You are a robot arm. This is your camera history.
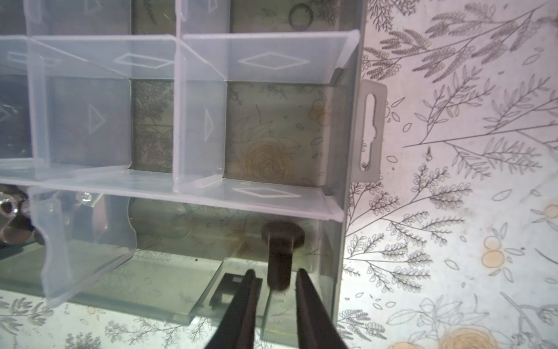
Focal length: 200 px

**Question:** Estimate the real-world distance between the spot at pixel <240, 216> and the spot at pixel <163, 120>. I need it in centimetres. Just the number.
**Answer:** 8.7

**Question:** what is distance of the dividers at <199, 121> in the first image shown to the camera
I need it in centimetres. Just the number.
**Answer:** 10.0

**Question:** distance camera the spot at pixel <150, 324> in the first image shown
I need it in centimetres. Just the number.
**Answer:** 16.3

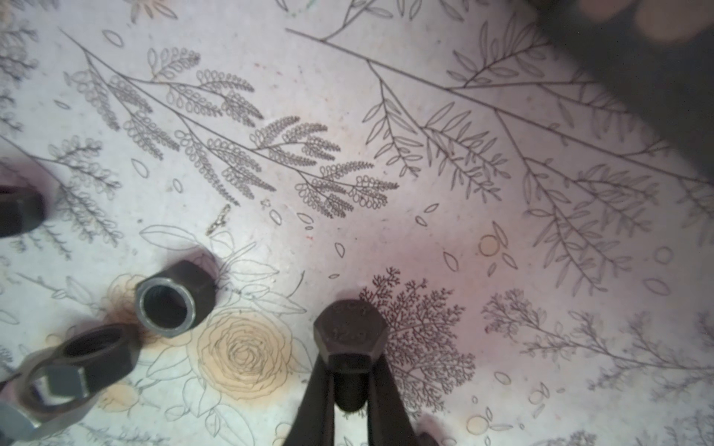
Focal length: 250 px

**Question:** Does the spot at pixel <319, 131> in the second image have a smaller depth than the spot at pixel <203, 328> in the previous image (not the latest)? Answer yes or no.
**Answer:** yes

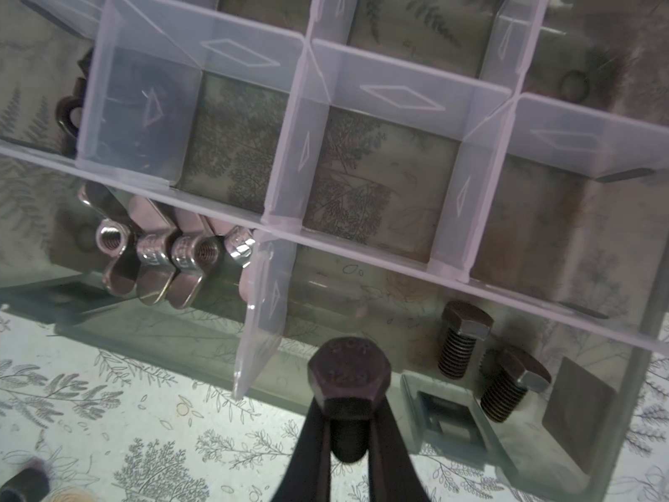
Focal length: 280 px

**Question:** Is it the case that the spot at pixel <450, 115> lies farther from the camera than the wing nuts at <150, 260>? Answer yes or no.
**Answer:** no

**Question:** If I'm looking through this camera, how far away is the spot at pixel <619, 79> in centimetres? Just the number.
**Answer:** 13.2

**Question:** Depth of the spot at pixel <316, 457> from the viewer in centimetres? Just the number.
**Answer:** 6.7

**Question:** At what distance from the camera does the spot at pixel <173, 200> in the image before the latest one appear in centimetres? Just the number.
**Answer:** 8.7

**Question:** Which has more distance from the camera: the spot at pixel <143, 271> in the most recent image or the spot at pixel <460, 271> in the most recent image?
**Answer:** spot at pixel <143, 271> in the most recent image

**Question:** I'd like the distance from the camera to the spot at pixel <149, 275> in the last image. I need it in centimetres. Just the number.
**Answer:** 15.6

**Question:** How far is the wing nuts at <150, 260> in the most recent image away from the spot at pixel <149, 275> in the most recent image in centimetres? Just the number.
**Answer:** 0.9

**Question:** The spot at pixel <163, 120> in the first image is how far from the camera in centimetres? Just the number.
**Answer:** 14.5

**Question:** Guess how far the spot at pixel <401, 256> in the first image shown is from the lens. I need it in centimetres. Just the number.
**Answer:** 13.3

